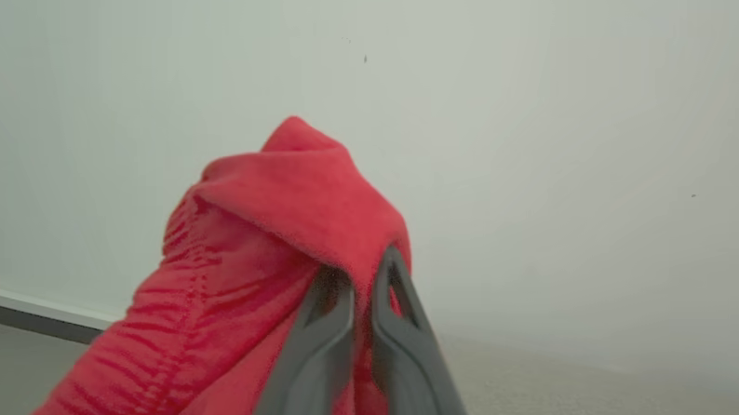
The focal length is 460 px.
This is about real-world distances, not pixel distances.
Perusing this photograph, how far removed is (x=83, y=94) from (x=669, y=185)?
0.863 m

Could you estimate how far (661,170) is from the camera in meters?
0.662

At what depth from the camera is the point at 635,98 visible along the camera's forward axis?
0.630 metres

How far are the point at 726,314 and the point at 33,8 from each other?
1106 mm

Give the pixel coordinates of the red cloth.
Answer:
[259,269]

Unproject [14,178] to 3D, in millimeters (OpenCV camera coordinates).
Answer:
(-548, -46, 692)

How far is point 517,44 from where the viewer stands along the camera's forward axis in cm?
61.4

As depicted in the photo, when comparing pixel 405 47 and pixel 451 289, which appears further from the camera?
pixel 451 289

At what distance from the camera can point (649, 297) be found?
2.228 ft

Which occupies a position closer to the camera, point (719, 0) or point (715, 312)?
point (719, 0)

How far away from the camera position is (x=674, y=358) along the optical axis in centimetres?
69.6

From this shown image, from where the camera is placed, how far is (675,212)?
0.678 metres

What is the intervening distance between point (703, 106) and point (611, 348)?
0.379 m

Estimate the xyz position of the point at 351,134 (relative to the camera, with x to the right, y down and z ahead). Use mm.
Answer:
(-27, -105, 658)

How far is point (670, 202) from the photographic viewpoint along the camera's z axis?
0.676 m

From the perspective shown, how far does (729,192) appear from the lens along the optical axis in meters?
0.667

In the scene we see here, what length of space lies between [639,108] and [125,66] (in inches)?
28.32
